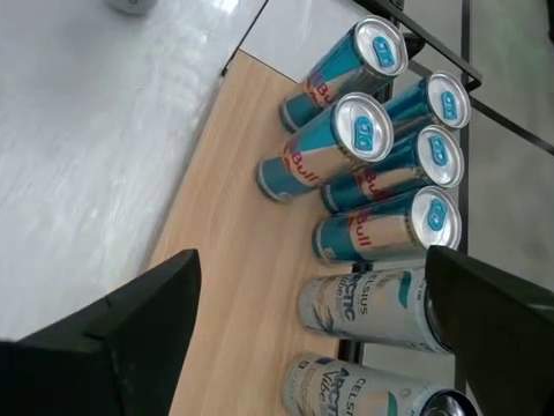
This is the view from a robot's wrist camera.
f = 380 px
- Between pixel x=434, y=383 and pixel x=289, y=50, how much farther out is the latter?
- About 0.257 m
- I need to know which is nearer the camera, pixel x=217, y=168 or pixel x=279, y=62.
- Pixel x=217, y=168
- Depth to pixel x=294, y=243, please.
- About 0.375 m
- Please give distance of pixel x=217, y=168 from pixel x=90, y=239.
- About 0.131 m
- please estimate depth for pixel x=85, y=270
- About 0.326 m
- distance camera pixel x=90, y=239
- About 0.333 m
